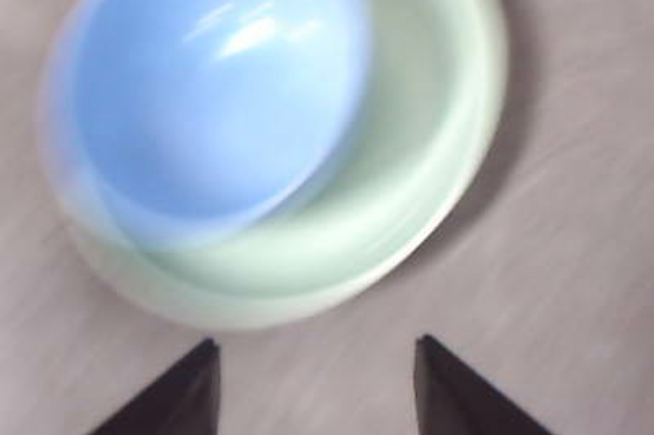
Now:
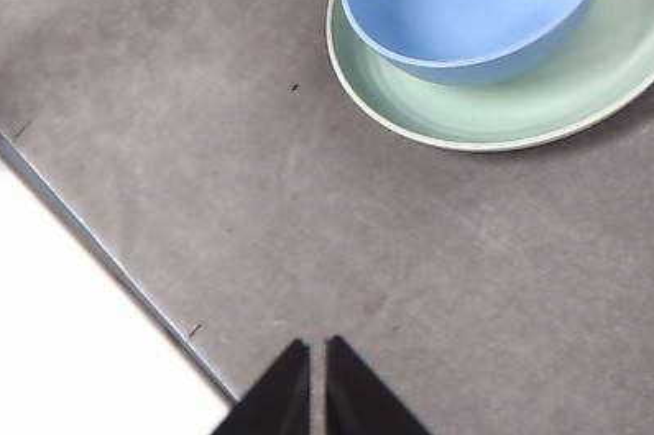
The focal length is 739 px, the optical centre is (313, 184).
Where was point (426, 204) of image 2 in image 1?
[233, 377]
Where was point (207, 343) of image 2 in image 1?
out of view
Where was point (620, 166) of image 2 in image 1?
[444, 299]
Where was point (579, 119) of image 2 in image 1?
[384, 253]
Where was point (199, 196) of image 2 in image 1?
out of view
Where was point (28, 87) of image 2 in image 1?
out of view
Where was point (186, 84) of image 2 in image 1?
out of view
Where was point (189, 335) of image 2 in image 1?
out of view
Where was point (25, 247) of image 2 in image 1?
out of view
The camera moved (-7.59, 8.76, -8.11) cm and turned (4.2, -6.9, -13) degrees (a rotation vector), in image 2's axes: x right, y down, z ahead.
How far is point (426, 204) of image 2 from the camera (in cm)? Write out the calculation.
In image 1: (233, 377)
Lens distortion: small
Without the rotation = (233, 377) rotated by (-4.2, 6.9, 13) degrees = (273, 420)
Parallax in y = 420 - 204 = 216 px
Pixels from centre = 420 - 184 = 236 px
Depth = (focal length * move down - pixels from centre * move ahead) / parallax = (739 * 8.76 - 236 * (-8.11)) / 216 = (6473.64 - (-1913.96)) / 216 = 8387.6 / 216 = 38.8 cm
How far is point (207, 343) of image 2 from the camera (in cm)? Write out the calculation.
In image 1: out of view, so can't triangulate
Estimated depth: about 40.0 cm
